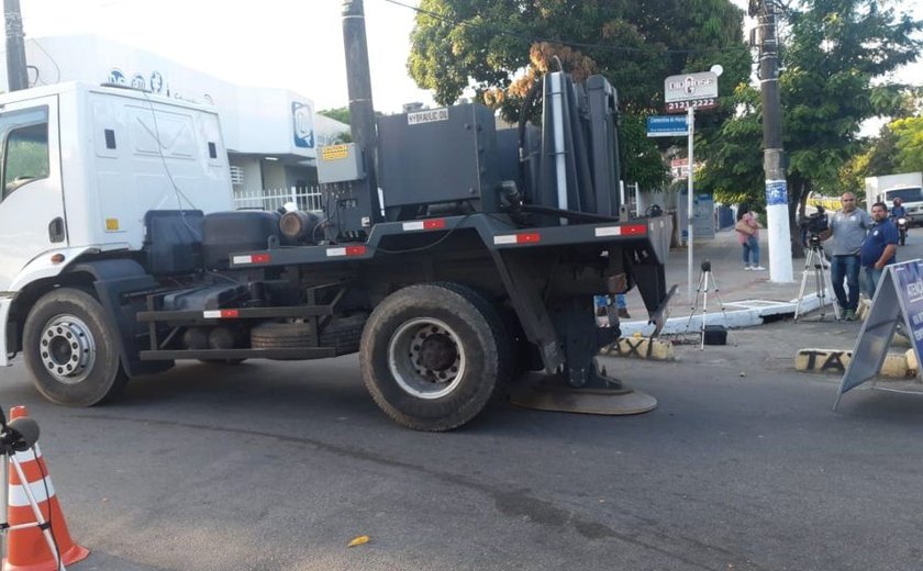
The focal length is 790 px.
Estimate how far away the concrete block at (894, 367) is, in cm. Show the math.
Edge pixels: (880, 370), (908, 370)
Actual size ≈ 26.0 cm
Size in pixels = 908 − 880 = 28 px
Depth = focal length × actual size ÷ size in pixels = 790 × 26.0 ÷ 28 = 733.6 cm
